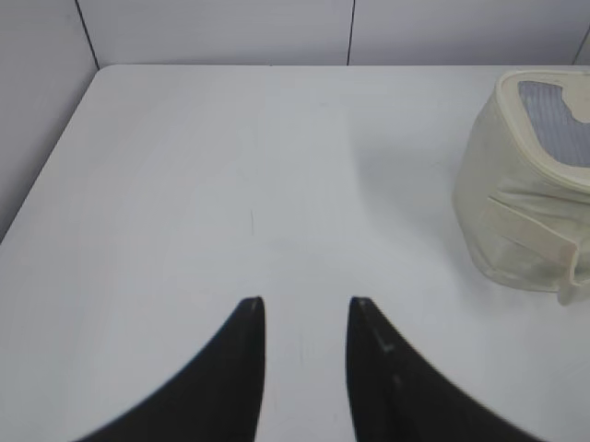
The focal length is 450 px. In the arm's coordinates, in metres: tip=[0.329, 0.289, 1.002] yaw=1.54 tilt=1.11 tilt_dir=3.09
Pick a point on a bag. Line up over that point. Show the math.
Bag: at (517, 222)
Spot straight below the gripper: below the image
Error right in the image ≈ 0.180 m
Error up in the image ≈ 0.185 m
Image right, in the arm's axes = (cos(yaw), sin(yaw)) = (cos(1.54), sin(1.54)) = (0.031, 1.000)
Image up, in the arm's axes = (-sin(yaw), cos(yaw)) = (-1.000, 0.031)
Move = error right × image right + error up × image up = 0.180 × (0.031, 1.000) + 0.185 × (-1.000, 0.031) = (-0.179, 0.186) m
Goal = tip + move = (0.329, 0.289) + (-0.179, 0.186) = (0.150, 0.475) m
Distance to move = √((-0.179)² + 0.186²) = 0.258 m
Already lined up (within 0.02 m)? 0.258 ≥ 0.02, so no
